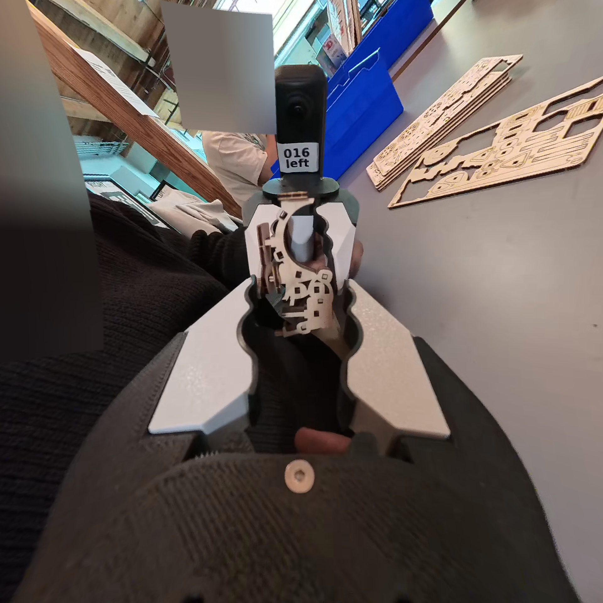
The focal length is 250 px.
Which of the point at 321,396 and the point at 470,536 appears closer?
the point at 470,536

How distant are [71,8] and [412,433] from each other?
16.114 ft

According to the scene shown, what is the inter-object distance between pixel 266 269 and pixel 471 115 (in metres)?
0.324

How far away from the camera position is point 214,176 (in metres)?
1.765

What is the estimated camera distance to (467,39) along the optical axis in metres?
0.438

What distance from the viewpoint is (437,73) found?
45.3 centimetres

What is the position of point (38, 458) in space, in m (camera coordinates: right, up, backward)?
(-0.136, -0.081, -0.130)

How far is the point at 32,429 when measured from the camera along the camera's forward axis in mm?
135

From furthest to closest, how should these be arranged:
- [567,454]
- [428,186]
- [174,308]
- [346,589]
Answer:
[428,186], [174,308], [567,454], [346,589]

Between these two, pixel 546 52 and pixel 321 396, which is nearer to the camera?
pixel 321 396

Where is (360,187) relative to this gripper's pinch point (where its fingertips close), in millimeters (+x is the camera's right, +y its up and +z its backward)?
(96, 173, -261)

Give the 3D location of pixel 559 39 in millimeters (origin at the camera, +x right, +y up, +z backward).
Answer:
(256, 259, -251)

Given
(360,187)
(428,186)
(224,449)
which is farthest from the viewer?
(360,187)

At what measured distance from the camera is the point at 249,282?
124 mm

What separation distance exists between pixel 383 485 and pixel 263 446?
15.7 centimetres

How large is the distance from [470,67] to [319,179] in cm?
33.6

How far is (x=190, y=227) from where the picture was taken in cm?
106.9

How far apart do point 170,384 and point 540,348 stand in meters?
0.162

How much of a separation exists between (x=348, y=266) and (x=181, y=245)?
0.322 metres

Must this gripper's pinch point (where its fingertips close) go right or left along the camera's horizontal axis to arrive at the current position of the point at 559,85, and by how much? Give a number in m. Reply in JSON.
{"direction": "right", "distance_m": 0.219}

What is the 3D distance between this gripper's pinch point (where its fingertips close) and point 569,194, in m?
0.173

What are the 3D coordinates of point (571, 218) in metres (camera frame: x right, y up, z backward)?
(0.157, 0.048, -0.147)

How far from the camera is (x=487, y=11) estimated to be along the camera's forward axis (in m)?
0.442

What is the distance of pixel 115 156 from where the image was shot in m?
4.897

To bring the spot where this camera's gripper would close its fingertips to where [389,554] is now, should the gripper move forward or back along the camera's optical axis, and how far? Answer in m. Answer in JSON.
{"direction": "back", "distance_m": 0.112}

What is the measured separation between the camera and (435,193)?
0.251 meters
